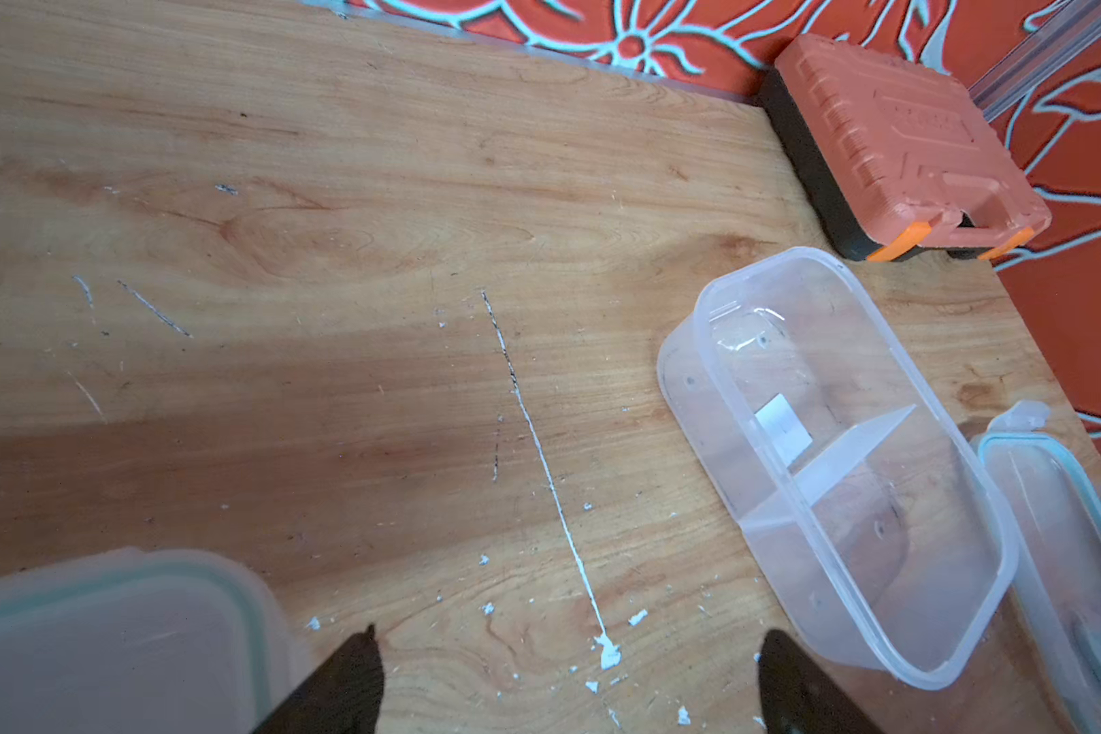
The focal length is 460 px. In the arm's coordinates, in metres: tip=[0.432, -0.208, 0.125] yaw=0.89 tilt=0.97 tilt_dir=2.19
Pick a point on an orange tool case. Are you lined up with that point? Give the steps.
Orange tool case: pixel (912, 180)
Going straight down, the gripper lands at: (467, 644)
Gap right in the image: about 0.310 m
Gap up in the image: about 0.302 m
Image right, in the arm's axes = (cos(yaw), sin(yaw)) = (cos(0.89), sin(0.89)) = (0.629, 0.777)
Image up, in the arm's axes = (-sin(yaw), cos(yaw)) = (-0.777, 0.629)
Move = gap right * image right + gap up * image up = 0.310 * (0.629, 0.777) + 0.302 * (-0.777, 0.629) = (-0.040, 0.431) m
New position = tip + move = (0.432, -0.208) + (-0.040, 0.431) = (0.392, 0.223) m
Distance to move = sqrt((-0.040)^2 + 0.431^2) = 0.433 m
Lined up (within 0.02 m)? 0.433 >= 0.02, so no
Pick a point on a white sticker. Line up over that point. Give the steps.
White sticker: pixel (776, 415)
Going straight down, the gripper lands at: (467, 644)
Gap right in the image: about 0.186 m
Gap up in the image: about 0.121 m
Image right, in the arm's axes = (cos(yaw), sin(yaw)) = (cos(0.89), sin(0.89)) = (0.629, 0.777)
Image up, in the arm's axes = (-sin(yaw), cos(yaw)) = (-0.777, 0.629)
Move = gap right * image right + gap up * image up = 0.186 * (0.629, 0.777) + 0.121 * (-0.777, 0.629) = (0.023, 0.221) m
New position = tip + move = (0.432, -0.208) + (0.023, 0.221) = (0.455, 0.013) m
Distance to move = sqrt(0.023^2 + 0.221^2) = 0.222 m
Lined up already (within 0.02 m)? 0.222 >= 0.02, so no
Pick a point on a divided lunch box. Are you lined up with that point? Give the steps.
Divided lunch box: pixel (867, 506)
Going straight down, the gripper lands at: (467, 644)
Gap right in the image: about 0.251 m
Gap up in the image: about 0.072 m
Image right, in the arm's axes = (cos(yaw), sin(yaw)) = (cos(0.89), sin(0.89)) = (0.629, 0.777)
Image up, in the arm's axes = (-sin(yaw), cos(yaw)) = (-0.777, 0.629)
Move = gap right * image right + gap up * image up = 0.251 * (0.629, 0.777) + 0.072 * (-0.777, 0.629) = (0.102, 0.240) m
New position = tip + move = (0.432, -0.208) + (0.102, 0.240) = (0.534, 0.032) m
Distance to move = sqrt(0.102^2 + 0.240^2) = 0.261 m
Lined up (within 0.02 m)? 0.261 >= 0.02, so no
